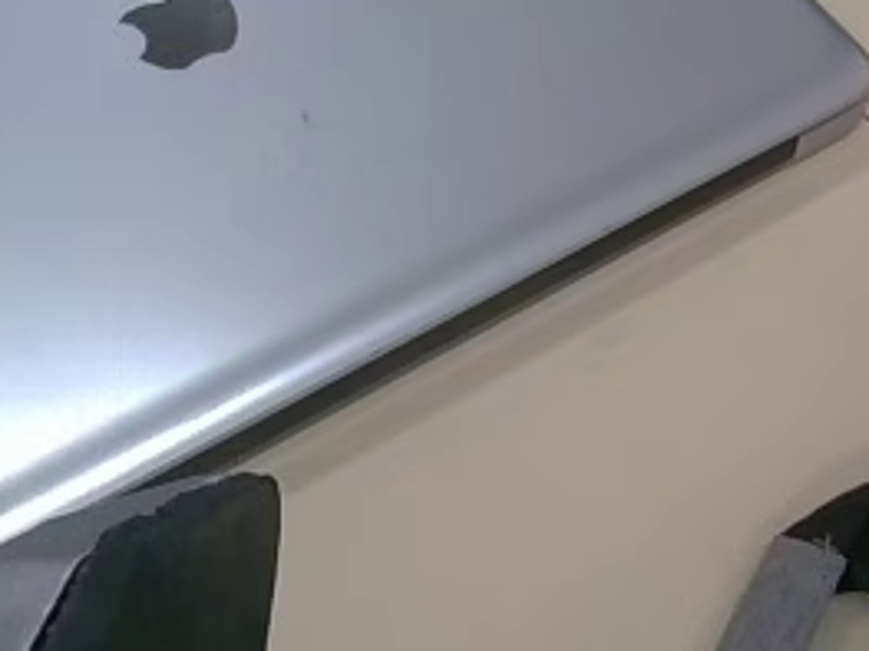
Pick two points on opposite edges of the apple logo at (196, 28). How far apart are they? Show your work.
Real span: about 2.7 cm
Opposite edges: (137, 28), (236, 28)
Span in the image = 236 - 137 = 99 px
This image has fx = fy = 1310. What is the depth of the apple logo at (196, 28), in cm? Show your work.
Distance from the camera = focal length * real span / span in the image = 1310 * 2.7 / 99 = 35.7 cm
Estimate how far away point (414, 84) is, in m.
0.356
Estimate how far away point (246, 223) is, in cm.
32.7
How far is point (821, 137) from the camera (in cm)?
36.8
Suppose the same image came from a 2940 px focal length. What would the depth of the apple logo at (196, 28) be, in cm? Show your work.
Distance from the camera = focal length * real span / span in the image = 2940 * 2.7 / 99 = 80.2 cm
